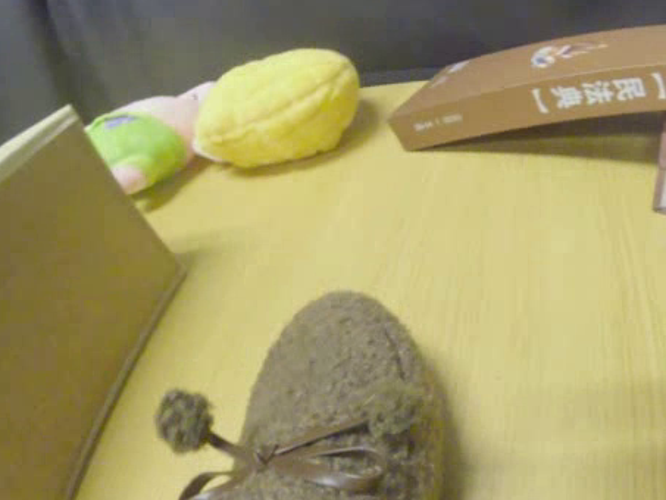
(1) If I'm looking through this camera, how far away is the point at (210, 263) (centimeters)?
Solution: 38.1 centimeters.
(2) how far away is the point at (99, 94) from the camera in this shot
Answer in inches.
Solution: 32.7 inches.
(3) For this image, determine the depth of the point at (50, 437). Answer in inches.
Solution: 9.2 inches.
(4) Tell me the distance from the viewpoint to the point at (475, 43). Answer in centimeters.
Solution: 65.0 centimeters.
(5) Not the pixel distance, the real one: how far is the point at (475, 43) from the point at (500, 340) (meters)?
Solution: 0.600 meters.
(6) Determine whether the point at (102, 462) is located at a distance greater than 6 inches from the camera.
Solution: Yep.
